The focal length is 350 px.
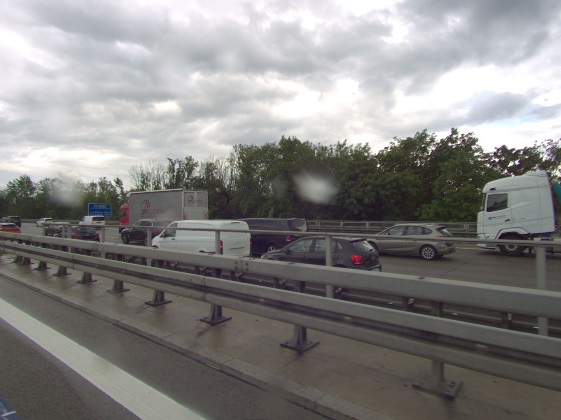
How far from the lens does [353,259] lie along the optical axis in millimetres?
9427

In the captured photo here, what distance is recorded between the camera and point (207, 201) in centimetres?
2760

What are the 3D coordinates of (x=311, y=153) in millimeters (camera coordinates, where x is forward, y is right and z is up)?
(45612, 3994, 7126)

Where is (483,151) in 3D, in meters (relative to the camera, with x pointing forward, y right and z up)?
(33.34, 18.52, 5.26)

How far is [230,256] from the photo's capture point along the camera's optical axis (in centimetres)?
1302

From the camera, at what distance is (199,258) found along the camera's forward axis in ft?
43.8

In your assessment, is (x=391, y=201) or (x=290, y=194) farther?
(x=290, y=194)

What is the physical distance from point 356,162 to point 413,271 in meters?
24.7

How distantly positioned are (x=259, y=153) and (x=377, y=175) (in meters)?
37.8

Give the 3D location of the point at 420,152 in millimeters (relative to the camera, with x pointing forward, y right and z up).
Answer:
(40342, 15604, 6254)

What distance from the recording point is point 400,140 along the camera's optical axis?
39312mm

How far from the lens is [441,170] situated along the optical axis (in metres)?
36.8

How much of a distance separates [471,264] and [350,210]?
72.0 feet

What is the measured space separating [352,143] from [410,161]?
1170 centimetres

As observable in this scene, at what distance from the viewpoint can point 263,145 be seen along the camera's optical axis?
7802 cm

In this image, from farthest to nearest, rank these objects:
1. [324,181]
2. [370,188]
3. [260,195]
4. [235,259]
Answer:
[260,195] > [324,181] > [370,188] > [235,259]

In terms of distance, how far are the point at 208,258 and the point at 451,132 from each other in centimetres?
3384

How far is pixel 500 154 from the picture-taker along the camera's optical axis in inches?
1582

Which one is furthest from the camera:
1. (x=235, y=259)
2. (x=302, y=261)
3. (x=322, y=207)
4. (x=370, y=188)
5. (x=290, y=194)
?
(x=322, y=207)

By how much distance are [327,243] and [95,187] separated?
233 feet

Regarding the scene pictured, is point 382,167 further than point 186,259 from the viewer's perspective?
Yes

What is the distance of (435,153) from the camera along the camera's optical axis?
36316 millimetres

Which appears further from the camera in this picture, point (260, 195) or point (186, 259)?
point (260, 195)
